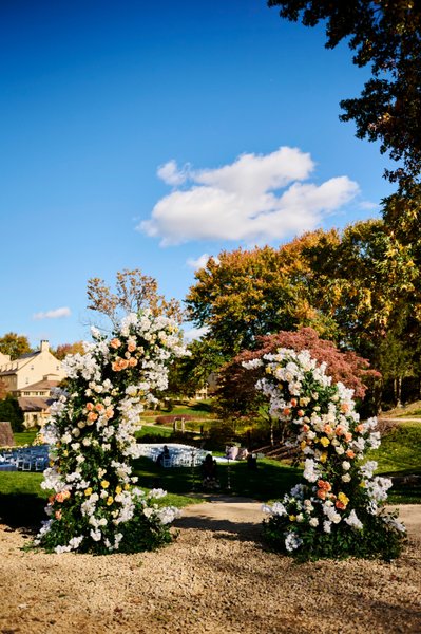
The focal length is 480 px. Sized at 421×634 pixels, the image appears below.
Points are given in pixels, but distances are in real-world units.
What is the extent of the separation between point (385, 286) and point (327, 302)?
2.01m

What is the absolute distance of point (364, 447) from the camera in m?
8.20

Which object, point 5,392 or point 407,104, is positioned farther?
point 5,392

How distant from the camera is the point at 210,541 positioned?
29.3 feet

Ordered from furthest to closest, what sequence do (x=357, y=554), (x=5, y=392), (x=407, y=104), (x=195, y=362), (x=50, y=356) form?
1. (x=50, y=356)
2. (x=5, y=392)
3. (x=195, y=362)
4. (x=407, y=104)
5. (x=357, y=554)

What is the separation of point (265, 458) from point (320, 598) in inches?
828

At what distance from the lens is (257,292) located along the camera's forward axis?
3203cm

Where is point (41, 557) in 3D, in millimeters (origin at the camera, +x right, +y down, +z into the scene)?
(-2817, 4006, 8070)

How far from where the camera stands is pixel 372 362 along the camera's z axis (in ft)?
101

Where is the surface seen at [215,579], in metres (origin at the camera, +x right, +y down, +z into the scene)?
(0.08, 3.74, 6.89)

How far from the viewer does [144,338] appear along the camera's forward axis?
8859 mm

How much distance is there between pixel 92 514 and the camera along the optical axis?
830 centimetres

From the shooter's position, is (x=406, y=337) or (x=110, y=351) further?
(x=406, y=337)

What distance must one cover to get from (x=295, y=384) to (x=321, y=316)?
22548mm

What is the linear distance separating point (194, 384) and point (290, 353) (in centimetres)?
2393

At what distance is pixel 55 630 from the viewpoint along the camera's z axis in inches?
209

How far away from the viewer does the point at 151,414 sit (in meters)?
51.3

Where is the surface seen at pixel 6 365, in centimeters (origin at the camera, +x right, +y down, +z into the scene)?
(-3079, 726, 7312)

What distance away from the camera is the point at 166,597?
624 centimetres

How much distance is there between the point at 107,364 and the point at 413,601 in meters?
5.84

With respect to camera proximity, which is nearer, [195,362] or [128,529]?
[128,529]

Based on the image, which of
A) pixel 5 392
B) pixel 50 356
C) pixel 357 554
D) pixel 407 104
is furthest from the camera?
pixel 50 356

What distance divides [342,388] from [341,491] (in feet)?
5.69
